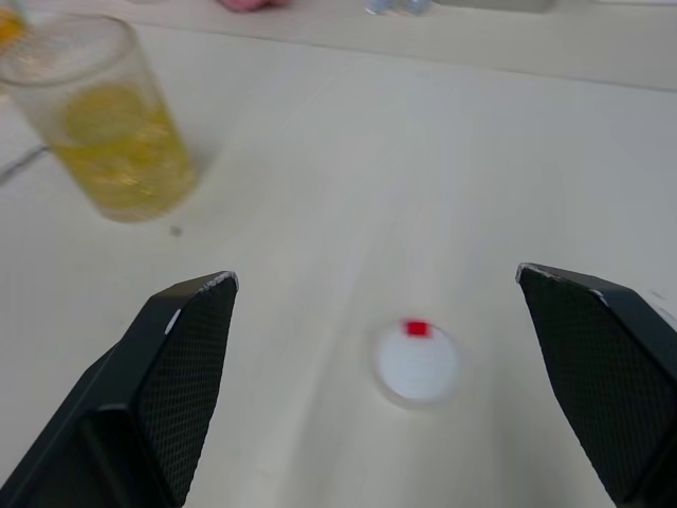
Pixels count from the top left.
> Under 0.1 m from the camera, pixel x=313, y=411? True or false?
false
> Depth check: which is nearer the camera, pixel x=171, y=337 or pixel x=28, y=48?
Pretty sure it's pixel x=171, y=337.
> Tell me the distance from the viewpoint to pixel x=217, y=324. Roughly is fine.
Somewhere near 0.09 m.
